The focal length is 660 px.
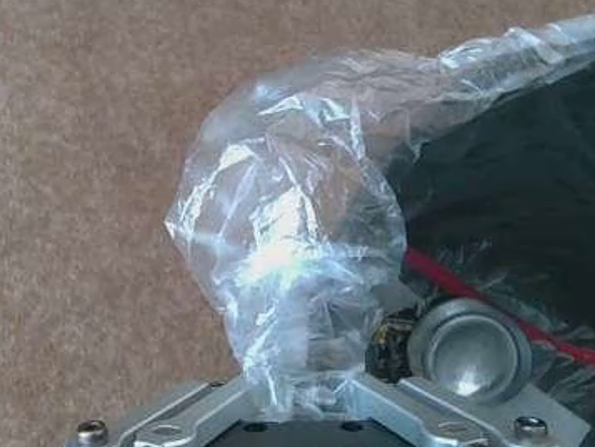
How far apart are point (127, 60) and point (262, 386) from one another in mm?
428

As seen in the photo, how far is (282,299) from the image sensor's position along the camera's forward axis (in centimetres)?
16.2

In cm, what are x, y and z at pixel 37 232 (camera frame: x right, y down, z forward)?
(-18.1, 0.7, 44.5)

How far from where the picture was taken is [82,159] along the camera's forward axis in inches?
18.88

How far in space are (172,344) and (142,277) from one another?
5.2 cm

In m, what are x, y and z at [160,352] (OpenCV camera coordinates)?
(-0.092, 0.087, 0.435)

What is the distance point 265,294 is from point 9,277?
0.322 meters

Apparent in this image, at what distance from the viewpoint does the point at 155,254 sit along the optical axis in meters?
0.465

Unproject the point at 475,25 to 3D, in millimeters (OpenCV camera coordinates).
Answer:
(178, -198, 666)

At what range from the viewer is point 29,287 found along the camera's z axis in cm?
42.8

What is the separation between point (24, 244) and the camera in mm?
439

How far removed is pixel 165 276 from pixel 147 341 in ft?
0.160

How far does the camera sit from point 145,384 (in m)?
0.424

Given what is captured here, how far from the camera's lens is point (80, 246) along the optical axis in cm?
45.1

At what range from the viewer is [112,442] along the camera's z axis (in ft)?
0.432

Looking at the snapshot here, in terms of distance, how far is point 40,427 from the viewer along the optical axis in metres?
0.394
